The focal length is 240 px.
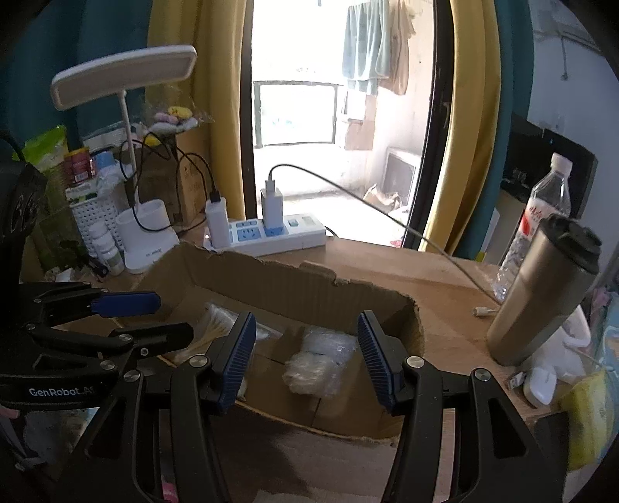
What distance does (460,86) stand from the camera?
0.504 m

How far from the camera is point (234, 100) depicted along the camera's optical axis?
1.304 ft

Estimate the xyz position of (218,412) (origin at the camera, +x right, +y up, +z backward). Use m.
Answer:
(-0.029, -0.053, -0.062)

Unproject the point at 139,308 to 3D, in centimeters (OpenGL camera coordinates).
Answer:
(-13.0, -4.4, -15.0)

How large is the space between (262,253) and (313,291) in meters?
0.150

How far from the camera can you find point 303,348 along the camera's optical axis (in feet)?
0.640

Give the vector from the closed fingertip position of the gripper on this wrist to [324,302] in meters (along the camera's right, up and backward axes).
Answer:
(0.016, -0.011, -0.094)

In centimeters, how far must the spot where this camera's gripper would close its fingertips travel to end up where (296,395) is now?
10.2

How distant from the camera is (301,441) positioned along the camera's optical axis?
15.0cm

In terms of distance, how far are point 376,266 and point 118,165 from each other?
45.8 cm

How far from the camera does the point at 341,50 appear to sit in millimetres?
1176

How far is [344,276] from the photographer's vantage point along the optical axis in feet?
1.048

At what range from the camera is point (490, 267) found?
0.328m

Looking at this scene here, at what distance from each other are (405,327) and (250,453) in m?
0.174

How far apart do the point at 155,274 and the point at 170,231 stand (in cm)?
17.2

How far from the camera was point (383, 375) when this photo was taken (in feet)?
0.250

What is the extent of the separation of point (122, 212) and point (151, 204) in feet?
0.187

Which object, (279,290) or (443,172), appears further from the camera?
(443,172)

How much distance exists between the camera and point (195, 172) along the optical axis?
1.379 feet

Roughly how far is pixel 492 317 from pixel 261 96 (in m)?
2.136

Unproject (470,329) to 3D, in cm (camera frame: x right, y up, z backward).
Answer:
(20.2, -9.5, -23.2)

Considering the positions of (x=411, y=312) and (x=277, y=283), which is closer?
(x=411, y=312)

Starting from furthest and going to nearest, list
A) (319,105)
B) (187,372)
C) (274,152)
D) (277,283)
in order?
(274,152) > (319,105) > (277,283) > (187,372)

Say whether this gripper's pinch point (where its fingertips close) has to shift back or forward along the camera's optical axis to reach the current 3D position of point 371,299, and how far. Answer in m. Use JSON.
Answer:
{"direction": "forward", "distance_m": 0.076}

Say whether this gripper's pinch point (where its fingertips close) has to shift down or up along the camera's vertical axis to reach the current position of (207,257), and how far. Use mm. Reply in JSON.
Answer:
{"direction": "up", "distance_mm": 31}

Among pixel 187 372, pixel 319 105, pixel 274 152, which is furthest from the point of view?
pixel 274 152

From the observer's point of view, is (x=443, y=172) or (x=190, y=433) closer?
(x=190, y=433)
